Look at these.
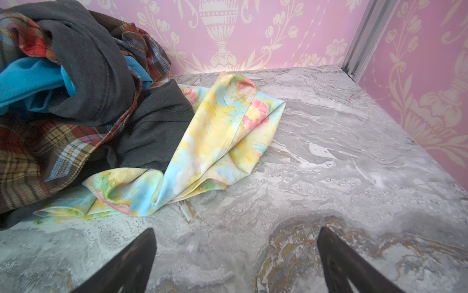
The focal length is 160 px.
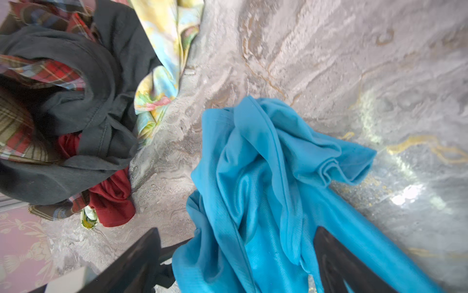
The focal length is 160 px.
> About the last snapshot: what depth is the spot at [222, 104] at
Roughly 23.1 centimeters.
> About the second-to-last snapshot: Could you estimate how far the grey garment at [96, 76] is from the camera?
Roughly 15.8 centimeters.
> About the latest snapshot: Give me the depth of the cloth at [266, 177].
Roughly 15.7 centimeters.
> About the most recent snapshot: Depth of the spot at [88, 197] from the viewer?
Roughly 30.2 centimeters.
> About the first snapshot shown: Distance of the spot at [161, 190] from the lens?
Roughly 16.3 centimeters.
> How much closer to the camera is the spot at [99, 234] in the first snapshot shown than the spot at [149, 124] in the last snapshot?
11.6 centimeters.
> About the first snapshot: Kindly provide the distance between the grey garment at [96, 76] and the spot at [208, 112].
Roughly 11.2 centimeters.
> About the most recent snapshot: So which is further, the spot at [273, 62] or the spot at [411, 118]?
The spot at [273, 62].
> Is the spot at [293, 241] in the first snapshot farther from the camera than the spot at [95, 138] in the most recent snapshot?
No.
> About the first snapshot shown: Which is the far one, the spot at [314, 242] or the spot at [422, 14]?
The spot at [422, 14].
